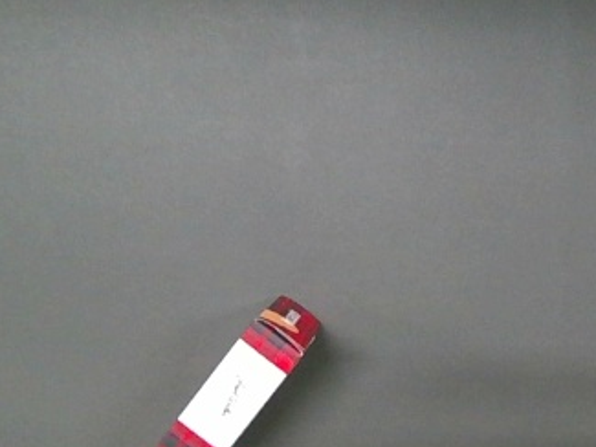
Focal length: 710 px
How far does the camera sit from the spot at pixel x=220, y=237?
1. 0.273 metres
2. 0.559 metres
2
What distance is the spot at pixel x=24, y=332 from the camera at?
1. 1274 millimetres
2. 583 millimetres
2
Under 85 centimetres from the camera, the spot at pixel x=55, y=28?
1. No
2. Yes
2
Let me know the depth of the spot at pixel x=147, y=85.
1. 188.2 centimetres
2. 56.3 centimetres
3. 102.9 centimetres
2
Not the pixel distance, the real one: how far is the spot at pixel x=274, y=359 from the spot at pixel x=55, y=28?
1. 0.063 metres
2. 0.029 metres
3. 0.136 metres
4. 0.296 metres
4
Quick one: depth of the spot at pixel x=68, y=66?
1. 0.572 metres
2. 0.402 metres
1
